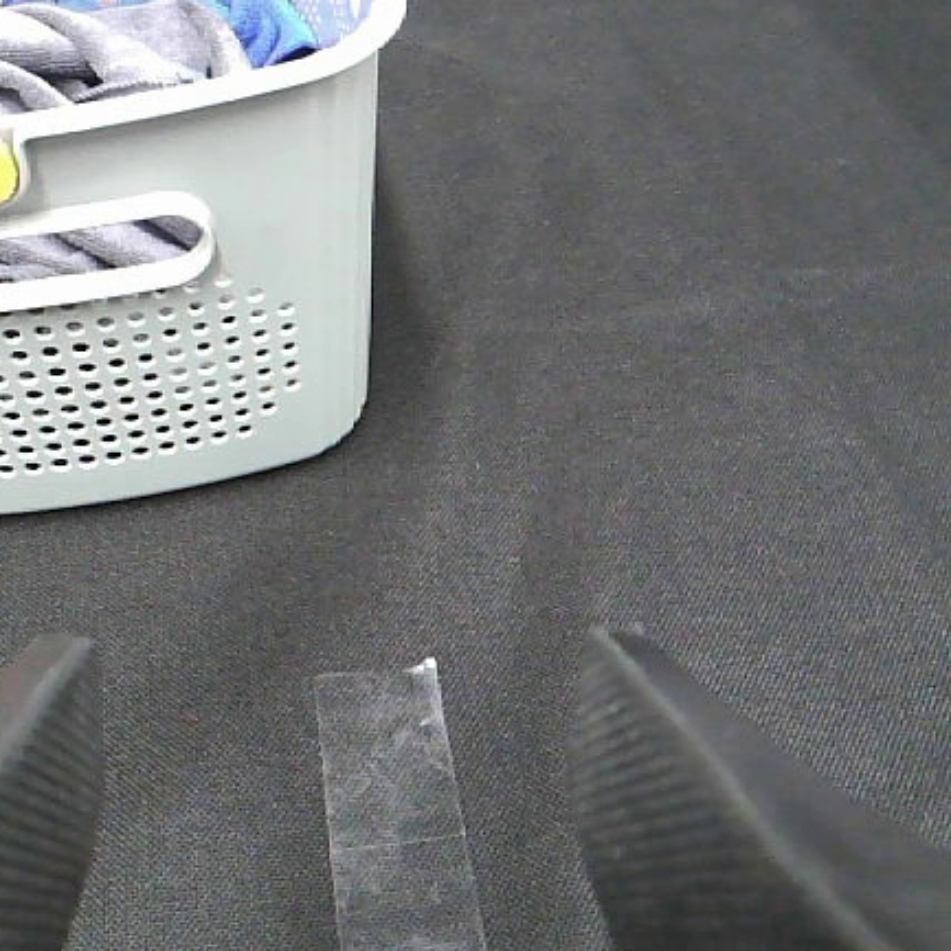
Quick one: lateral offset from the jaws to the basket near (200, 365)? Left: 43 mm.
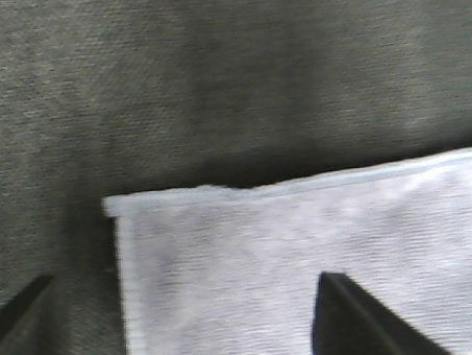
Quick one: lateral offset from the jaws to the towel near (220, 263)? Right: 11 mm.
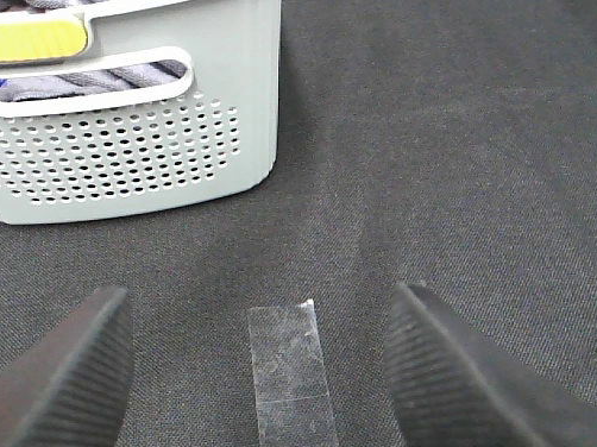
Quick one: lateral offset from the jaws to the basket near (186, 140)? Left: 43 mm.
